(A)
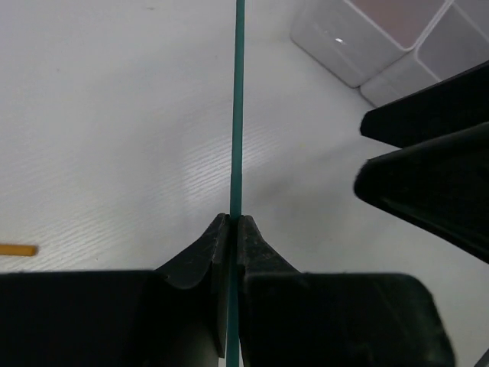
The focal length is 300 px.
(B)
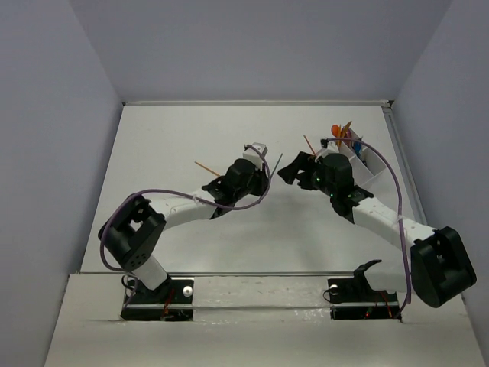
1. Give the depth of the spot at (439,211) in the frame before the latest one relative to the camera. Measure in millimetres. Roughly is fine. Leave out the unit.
90
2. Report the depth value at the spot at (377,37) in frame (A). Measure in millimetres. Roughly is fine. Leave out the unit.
249
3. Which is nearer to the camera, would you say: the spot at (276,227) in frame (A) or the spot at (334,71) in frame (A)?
spot at (276,227) in frame (A)
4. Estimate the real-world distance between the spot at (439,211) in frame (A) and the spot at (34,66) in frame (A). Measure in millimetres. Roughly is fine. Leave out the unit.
268
